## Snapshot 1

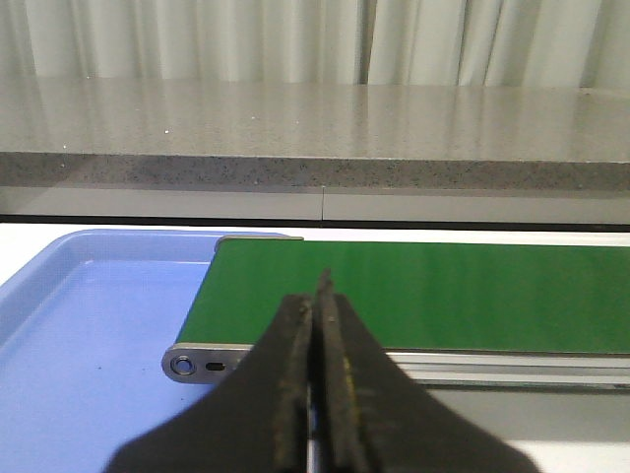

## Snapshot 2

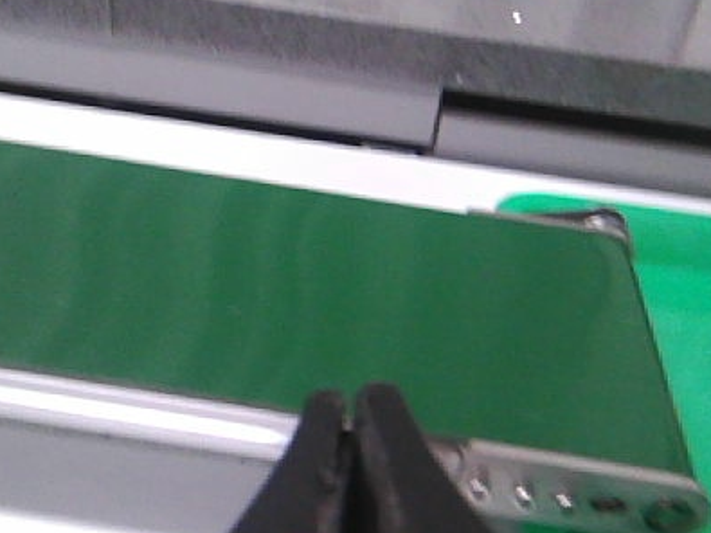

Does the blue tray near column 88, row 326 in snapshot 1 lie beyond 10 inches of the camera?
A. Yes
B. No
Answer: A. Yes
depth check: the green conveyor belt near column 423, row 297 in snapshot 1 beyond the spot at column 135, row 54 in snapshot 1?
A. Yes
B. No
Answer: B. No
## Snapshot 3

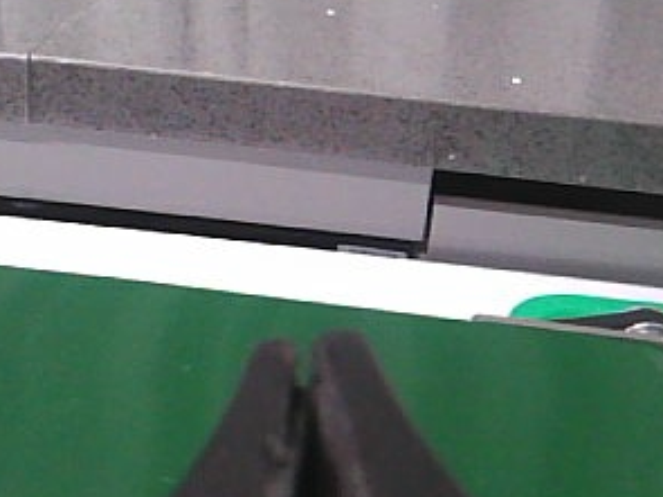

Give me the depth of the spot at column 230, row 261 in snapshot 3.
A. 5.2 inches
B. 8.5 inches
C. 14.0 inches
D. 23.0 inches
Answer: D. 23.0 inches
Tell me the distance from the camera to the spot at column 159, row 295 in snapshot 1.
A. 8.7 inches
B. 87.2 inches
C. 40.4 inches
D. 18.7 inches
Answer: D. 18.7 inches
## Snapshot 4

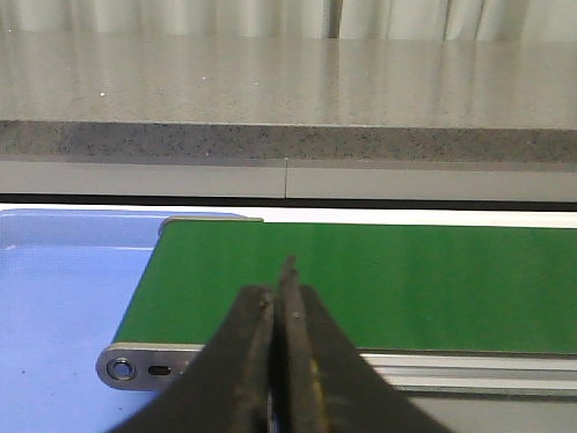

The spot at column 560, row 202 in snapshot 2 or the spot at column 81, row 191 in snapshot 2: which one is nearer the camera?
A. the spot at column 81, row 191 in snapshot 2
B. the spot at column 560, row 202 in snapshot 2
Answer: A. the spot at column 81, row 191 in snapshot 2
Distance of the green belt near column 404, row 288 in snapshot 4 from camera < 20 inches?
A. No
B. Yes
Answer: B. Yes
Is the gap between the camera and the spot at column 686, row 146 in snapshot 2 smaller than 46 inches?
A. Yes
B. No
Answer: A. Yes
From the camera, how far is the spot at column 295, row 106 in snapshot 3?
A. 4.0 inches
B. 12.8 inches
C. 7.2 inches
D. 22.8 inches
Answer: D. 22.8 inches
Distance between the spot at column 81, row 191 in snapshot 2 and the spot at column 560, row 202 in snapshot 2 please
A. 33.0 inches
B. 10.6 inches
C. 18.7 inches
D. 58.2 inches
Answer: B. 10.6 inches
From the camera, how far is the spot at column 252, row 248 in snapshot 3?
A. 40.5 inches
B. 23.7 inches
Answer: B. 23.7 inches
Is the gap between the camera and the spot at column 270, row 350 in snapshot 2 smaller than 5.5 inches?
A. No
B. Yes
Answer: A. No
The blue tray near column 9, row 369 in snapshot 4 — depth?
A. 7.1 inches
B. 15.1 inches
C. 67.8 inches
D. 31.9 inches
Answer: B. 15.1 inches
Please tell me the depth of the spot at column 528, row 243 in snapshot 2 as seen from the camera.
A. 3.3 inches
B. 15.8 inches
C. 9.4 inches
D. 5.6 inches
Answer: B. 15.8 inches
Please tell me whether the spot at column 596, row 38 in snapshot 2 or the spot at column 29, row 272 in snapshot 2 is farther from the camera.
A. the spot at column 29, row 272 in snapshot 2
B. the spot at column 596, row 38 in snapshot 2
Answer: B. the spot at column 596, row 38 in snapshot 2
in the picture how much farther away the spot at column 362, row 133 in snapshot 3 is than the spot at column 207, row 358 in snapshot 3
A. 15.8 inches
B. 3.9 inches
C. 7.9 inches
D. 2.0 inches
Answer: C. 7.9 inches
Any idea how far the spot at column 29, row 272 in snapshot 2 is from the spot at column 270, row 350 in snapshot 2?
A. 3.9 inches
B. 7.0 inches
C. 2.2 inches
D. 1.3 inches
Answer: A. 3.9 inches
